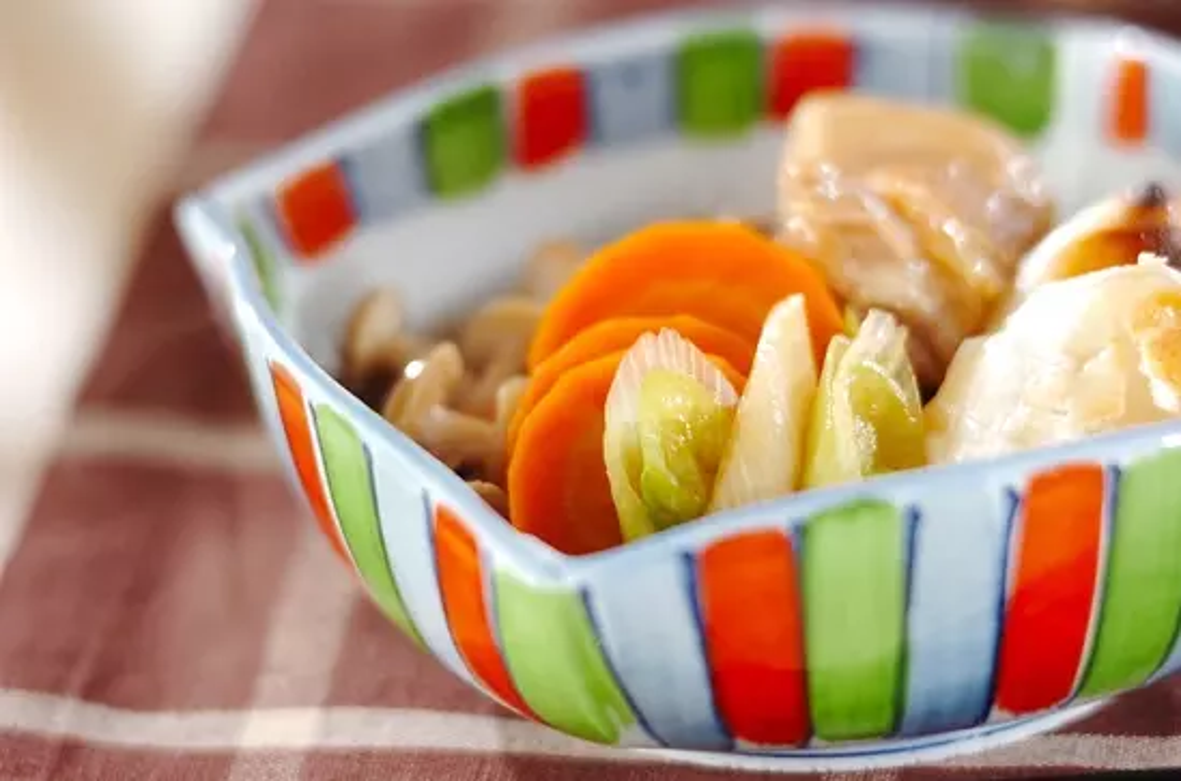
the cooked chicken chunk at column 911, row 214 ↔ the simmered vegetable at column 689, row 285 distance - 3.4 centimeters
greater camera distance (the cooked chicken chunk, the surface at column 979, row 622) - the cooked chicken chunk
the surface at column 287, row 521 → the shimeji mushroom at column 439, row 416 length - 5.3 centimeters
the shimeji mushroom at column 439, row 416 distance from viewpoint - 35.1 centimeters
